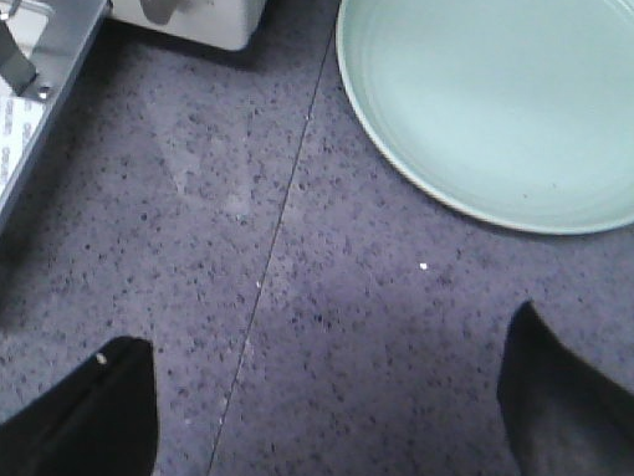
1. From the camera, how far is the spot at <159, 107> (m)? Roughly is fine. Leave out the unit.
0.31
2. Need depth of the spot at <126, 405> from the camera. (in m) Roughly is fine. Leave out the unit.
0.10
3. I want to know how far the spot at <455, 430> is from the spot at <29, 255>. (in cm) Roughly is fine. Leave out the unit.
20
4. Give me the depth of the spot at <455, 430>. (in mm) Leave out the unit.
272
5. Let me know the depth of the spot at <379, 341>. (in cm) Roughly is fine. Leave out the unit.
28
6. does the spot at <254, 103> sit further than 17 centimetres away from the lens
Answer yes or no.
Yes.
